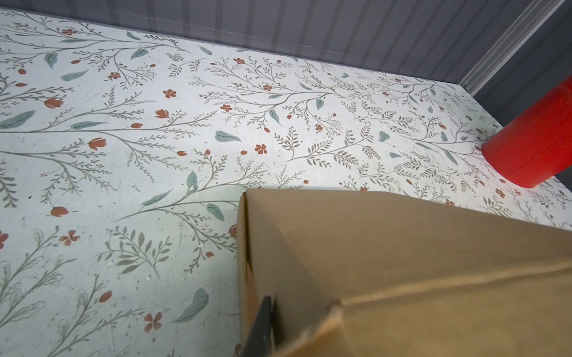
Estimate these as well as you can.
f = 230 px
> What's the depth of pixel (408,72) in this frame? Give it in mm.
Around 617 mm.
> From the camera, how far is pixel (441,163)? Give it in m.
Around 0.386 m.
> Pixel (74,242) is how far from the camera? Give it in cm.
Around 17.7 cm.
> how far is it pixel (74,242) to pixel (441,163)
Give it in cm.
Around 47.9 cm.
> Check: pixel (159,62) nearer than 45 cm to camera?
Yep.
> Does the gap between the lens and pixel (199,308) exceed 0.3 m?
Nope.
